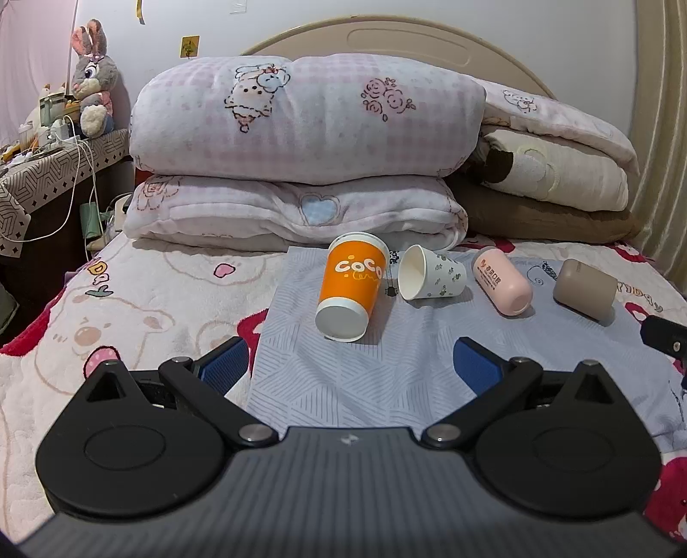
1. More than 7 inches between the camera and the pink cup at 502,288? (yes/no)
Yes
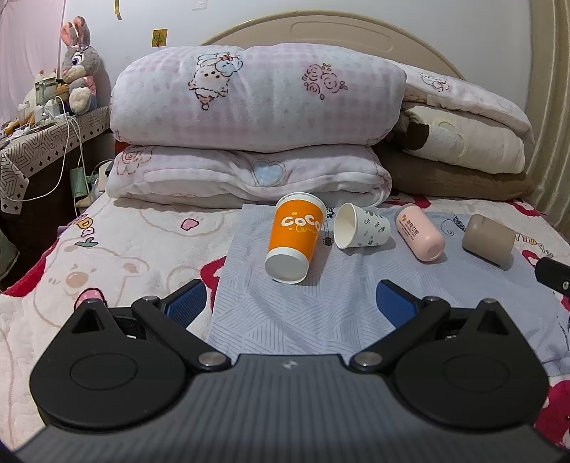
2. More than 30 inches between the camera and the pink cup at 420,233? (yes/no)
No
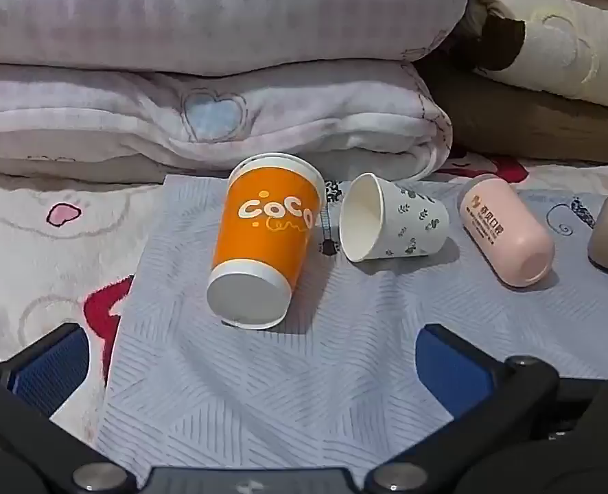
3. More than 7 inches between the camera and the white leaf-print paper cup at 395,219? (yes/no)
Yes
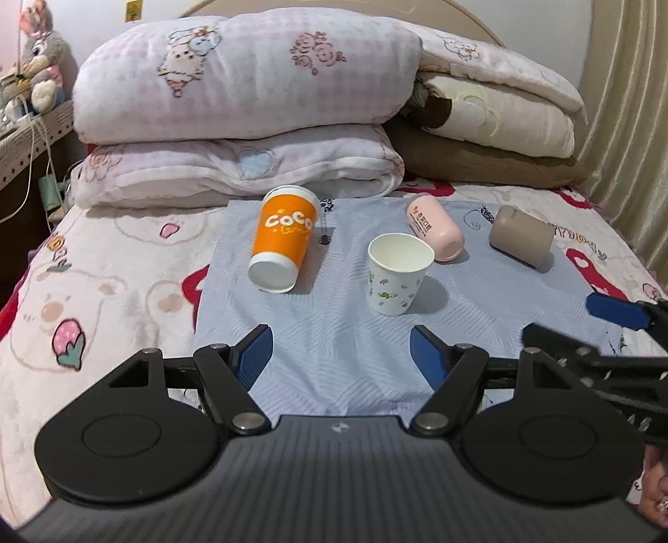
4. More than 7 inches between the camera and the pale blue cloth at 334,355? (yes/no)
Yes
